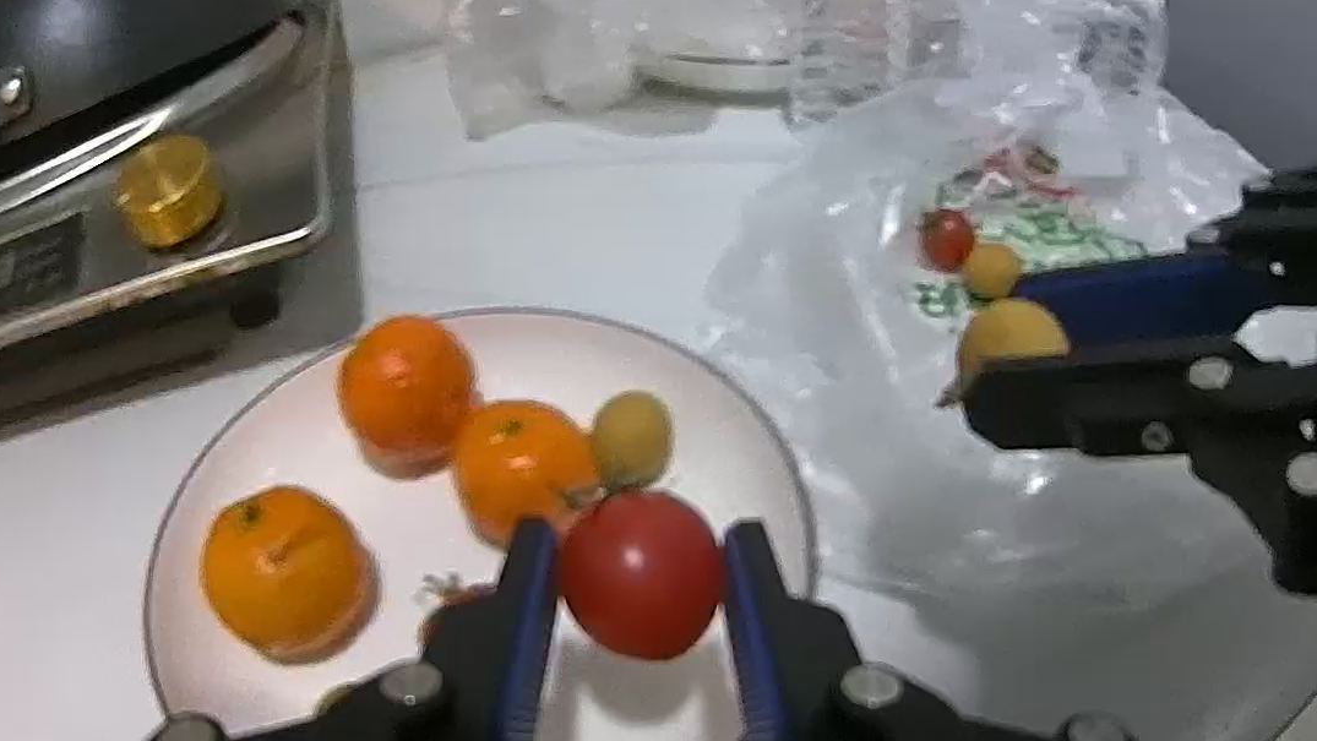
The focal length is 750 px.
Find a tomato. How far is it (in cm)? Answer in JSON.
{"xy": [643, 559], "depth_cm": 11.1}
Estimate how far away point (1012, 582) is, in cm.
19.1
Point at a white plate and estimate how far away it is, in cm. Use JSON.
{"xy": [630, 735], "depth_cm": 16.0}
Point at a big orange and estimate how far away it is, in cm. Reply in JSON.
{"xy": [521, 458], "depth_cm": 18.8}
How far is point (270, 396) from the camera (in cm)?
21.8
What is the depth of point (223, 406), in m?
0.27
